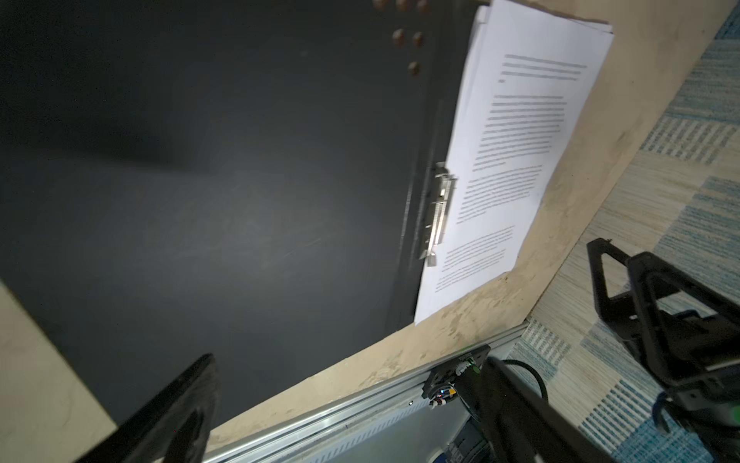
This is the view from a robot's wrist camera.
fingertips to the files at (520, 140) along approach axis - 0.22m
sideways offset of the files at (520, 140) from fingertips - 0.18m right
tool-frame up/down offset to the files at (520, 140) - 0.04m up
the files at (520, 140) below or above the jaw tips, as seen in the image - above
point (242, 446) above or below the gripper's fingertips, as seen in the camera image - below
